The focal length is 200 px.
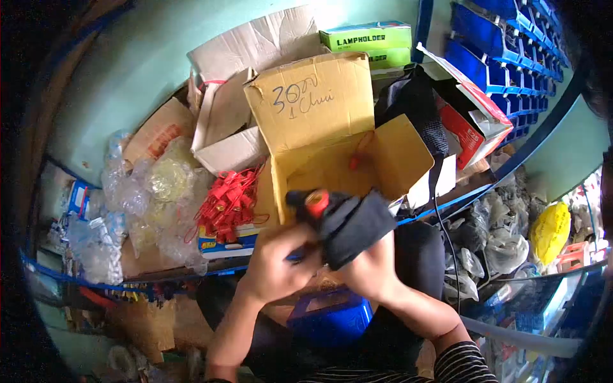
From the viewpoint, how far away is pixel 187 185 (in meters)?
0.359

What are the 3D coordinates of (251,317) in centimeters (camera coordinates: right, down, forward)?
(-9.0, 16.4, 22.0)

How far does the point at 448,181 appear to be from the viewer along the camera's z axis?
35.1 cm

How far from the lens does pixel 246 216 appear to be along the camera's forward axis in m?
0.329

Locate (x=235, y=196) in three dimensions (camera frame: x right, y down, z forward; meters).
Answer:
(-0.143, 0.000, 0.325)

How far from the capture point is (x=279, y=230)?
7.70 inches

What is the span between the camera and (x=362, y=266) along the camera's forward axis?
17.7 cm

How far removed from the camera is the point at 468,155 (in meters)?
0.328

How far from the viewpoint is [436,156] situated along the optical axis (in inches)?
10.65

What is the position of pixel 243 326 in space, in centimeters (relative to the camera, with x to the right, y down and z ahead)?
(-10.8, 19.0, 22.5)

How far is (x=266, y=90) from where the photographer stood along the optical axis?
24.9 centimetres

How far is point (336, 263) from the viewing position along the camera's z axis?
16.7 centimetres
